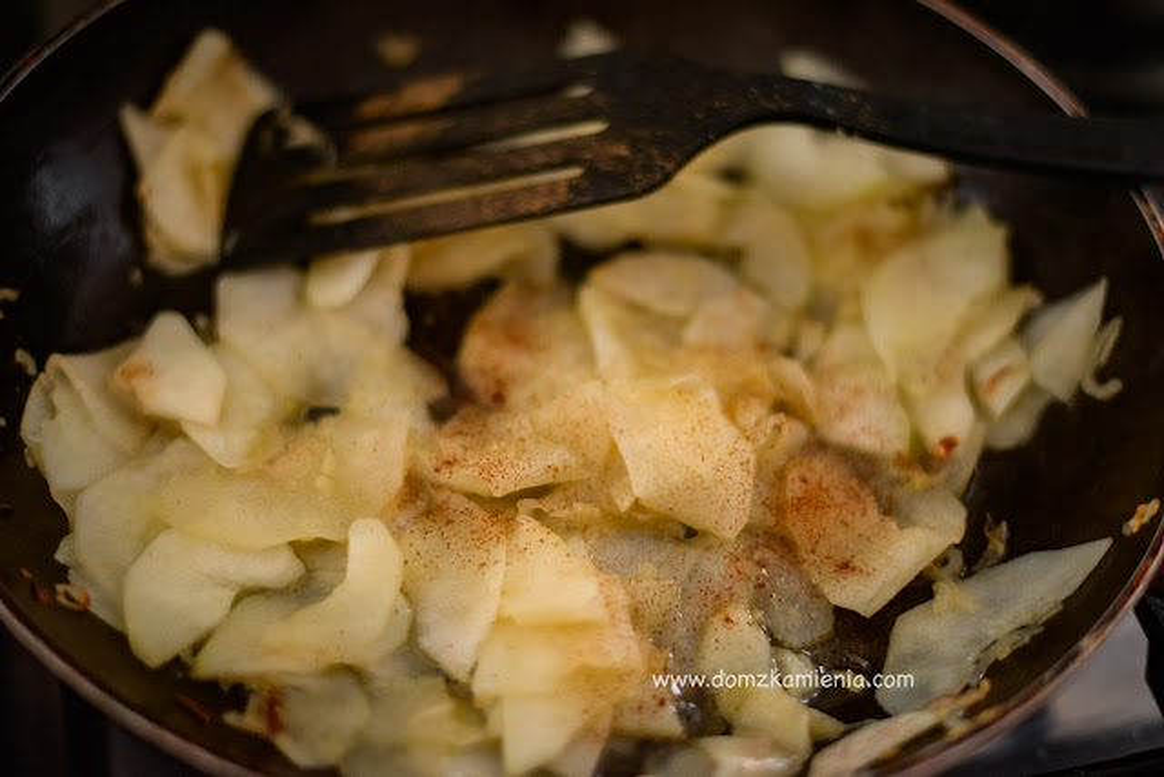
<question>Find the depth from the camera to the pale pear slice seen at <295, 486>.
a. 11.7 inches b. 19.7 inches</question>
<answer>a</answer>
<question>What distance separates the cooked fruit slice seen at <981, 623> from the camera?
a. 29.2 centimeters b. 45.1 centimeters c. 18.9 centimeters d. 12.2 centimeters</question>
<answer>a</answer>
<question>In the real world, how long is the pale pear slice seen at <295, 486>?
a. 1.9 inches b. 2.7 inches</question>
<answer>a</answer>
